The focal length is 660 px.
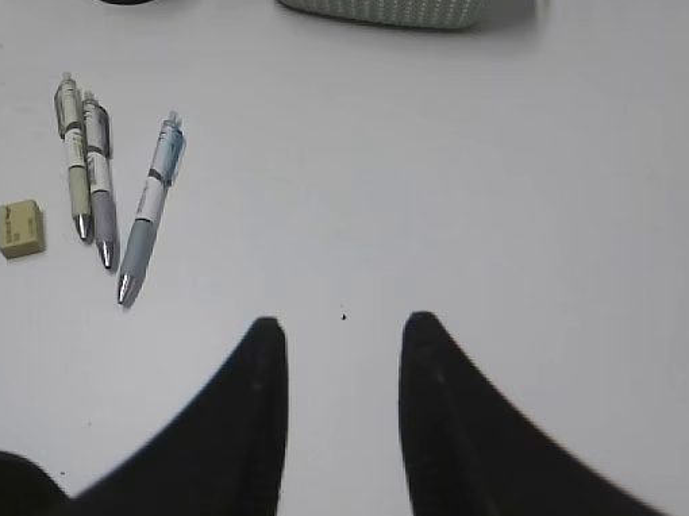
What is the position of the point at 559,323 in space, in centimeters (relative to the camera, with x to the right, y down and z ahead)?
(11.7, 3.5, 36.0)

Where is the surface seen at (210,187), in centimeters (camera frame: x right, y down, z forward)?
(-8.2, -4.4, 40.6)

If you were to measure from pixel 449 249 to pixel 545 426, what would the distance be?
0.110m

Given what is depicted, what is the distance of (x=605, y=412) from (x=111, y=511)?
31.3cm

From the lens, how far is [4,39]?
18.58 inches

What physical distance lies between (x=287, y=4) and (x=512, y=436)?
0.471 m

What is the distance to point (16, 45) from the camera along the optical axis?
47.0cm

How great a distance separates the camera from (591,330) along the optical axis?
35.8 centimetres

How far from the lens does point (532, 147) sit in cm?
42.7

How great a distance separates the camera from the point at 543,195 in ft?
1.335

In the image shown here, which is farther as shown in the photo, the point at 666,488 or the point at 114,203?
the point at 114,203

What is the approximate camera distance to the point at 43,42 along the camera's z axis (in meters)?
0.472

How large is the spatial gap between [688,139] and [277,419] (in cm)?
41.7

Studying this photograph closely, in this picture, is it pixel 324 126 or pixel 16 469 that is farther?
pixel 324 126

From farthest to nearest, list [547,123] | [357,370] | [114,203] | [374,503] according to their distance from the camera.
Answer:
[547,123]
[114,203]
[357,370]
[374,503]

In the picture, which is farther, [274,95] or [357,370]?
[274,95]

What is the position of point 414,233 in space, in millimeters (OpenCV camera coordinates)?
(41, -15, 390)

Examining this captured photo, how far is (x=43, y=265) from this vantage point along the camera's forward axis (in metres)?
0.375

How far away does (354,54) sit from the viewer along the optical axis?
47.5 cm

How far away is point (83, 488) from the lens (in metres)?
0.312

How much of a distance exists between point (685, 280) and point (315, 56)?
0.283 metres

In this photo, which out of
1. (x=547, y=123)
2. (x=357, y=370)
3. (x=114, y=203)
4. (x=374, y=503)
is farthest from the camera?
(x=547, y=123)

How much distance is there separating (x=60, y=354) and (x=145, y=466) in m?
0.301
